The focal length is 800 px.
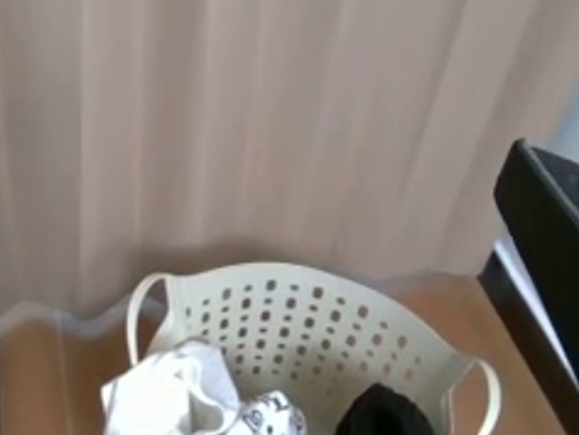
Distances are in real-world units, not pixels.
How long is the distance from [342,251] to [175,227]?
0.35 metres

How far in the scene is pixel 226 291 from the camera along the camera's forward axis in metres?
1.19

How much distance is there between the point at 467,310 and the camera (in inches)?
63.55

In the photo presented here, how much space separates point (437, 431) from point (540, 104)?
1.822 ft

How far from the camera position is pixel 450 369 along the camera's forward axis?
1.09 metres

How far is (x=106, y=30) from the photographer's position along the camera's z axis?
1006 millimetres

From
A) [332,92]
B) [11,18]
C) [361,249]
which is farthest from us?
[361,249]

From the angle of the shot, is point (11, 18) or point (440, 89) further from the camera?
point (440, 89)

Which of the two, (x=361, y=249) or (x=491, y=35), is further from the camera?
(x=361, y=249)

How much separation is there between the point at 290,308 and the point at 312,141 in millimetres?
262

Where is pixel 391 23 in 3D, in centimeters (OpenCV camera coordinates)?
(13.6, -27.0, 114.6)

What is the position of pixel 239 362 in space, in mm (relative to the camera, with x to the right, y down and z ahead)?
(-85, 235, 1309)

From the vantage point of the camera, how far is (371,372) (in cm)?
124.6

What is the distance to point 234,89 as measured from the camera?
114.1 cm

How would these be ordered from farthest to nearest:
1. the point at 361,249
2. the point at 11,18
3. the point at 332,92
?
the point at 361,249 → the point at 332,92 → the point at 11,18

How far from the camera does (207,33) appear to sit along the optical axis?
1044 mm

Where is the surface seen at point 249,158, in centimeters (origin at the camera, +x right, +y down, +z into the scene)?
(-6.7, -9.3, 126.5)

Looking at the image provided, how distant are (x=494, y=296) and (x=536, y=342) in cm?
13.0

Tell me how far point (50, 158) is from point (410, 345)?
0.58 metres

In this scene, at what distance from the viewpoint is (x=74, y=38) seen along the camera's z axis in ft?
3.24

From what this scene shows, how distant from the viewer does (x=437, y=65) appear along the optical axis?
1.24m

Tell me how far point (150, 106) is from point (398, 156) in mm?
436
